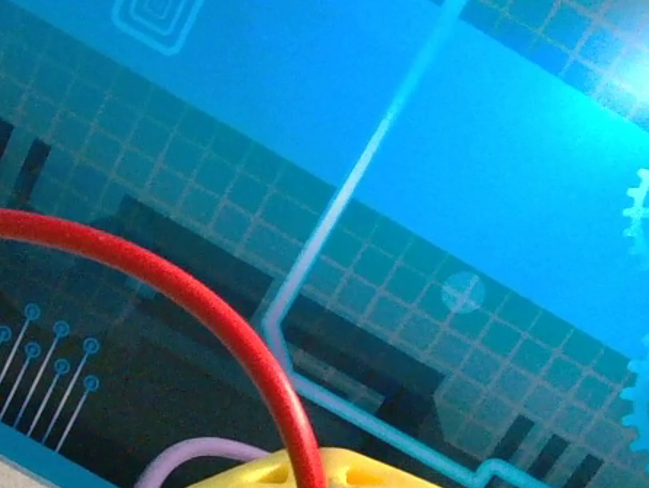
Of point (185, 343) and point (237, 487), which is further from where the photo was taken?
point (185, 343)

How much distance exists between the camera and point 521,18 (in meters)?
0.526

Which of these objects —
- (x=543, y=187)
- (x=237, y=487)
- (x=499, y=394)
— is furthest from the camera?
(x=499, y=394)

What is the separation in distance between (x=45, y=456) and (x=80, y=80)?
0.404 metres

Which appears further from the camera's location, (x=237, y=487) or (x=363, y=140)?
(x=363, y=140)

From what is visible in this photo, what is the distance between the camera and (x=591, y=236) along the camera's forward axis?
55.3 cm

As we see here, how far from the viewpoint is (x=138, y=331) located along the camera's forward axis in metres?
0.592

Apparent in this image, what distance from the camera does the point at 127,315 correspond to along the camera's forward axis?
0.590 meters

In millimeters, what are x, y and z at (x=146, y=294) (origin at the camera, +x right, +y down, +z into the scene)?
(-187, 53, 586)

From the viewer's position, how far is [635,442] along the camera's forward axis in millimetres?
585

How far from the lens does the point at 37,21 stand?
1.804ft

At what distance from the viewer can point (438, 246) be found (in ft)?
1.846

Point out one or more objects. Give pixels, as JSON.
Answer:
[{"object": "red cable", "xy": [205, 303]}]

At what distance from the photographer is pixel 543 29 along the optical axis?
526 millimetres

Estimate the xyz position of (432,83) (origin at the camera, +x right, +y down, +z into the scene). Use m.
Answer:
(0.101, -0.149, 0.538)

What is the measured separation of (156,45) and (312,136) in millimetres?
173

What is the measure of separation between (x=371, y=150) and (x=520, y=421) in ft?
1.048

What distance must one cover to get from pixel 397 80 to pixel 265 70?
4.94 inches
